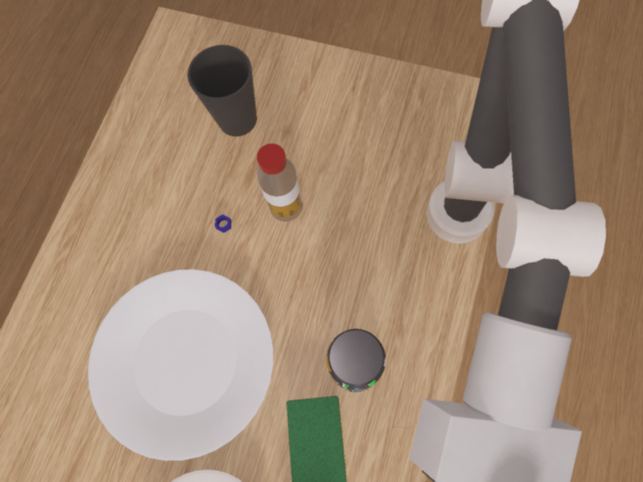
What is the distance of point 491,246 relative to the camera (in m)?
1.43

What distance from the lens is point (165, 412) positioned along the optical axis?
0.59 metres

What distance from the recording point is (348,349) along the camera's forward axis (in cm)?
50.4

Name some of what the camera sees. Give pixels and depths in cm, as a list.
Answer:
- jar [355,360]: 50.1 cm
- nut [219,220]: 65.7 cm
- plate [180,365]: 60.5 cm
- cup [223,80]: 67.0 cm

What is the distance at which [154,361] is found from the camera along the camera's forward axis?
607mm

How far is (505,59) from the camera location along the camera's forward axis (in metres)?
0.42

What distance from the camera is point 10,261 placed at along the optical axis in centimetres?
148.2

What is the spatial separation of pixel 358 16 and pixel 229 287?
135.1 cm

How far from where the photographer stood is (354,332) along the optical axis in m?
0.51

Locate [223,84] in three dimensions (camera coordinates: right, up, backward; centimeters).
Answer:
(-12.9, 20.4, -67.6)

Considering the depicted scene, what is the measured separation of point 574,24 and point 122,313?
164.7 centimetres

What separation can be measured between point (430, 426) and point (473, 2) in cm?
164.2

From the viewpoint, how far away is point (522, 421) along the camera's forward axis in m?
0.37

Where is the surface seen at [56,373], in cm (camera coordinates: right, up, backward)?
(-31.4, -15.7, -61.3)

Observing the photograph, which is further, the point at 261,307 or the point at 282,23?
the point at 282,23

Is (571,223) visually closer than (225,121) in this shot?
Yes

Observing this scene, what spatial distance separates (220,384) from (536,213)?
0.39 m

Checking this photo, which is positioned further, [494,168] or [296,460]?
[296,460]
